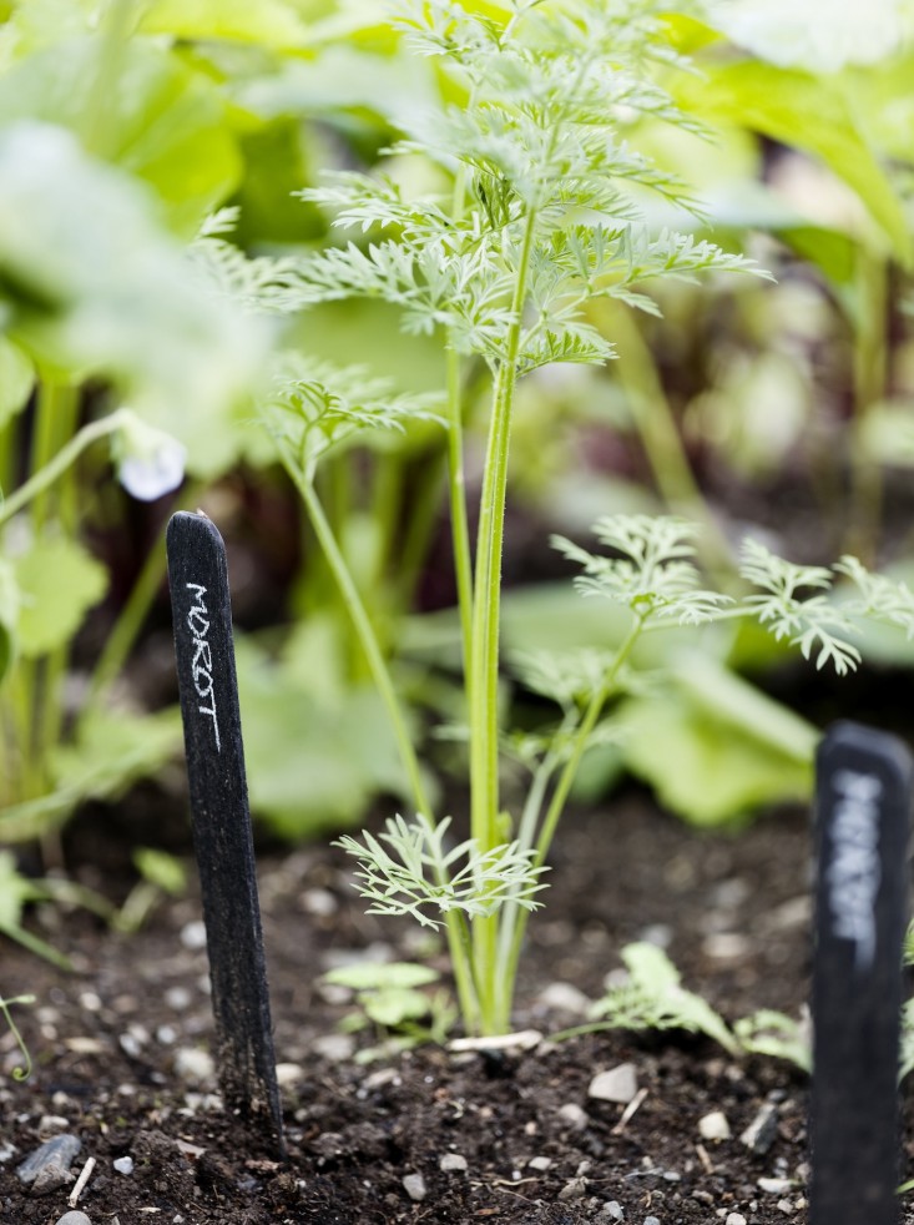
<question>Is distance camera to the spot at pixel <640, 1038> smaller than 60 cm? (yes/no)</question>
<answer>yes</answer>
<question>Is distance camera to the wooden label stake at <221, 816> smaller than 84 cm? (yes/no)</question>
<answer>yes</answer>
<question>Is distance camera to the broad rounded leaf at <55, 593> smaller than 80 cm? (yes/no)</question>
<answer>yes</answer>
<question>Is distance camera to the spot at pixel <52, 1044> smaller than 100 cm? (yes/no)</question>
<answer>yes</answer>
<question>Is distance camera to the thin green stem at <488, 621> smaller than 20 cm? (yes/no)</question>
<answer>no</answer>
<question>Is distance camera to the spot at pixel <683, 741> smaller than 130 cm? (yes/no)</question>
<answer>yes</answer>
